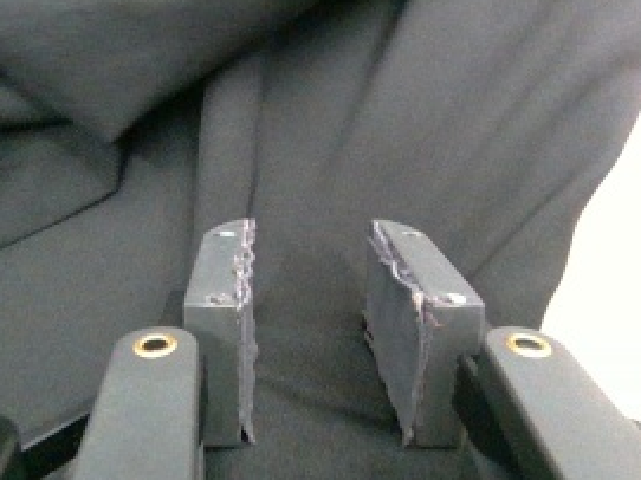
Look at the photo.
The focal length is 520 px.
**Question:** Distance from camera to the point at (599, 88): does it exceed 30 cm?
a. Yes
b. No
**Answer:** b.

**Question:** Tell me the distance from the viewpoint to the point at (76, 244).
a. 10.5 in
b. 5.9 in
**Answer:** b.

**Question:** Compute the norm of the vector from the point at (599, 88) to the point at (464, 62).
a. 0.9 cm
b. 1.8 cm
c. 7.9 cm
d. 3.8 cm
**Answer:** d.

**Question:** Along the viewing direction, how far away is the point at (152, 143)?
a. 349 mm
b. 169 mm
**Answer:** b.

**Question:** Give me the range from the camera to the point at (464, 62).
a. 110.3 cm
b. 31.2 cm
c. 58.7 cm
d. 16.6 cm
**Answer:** d.

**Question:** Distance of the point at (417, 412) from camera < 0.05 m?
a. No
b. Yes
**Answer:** a.

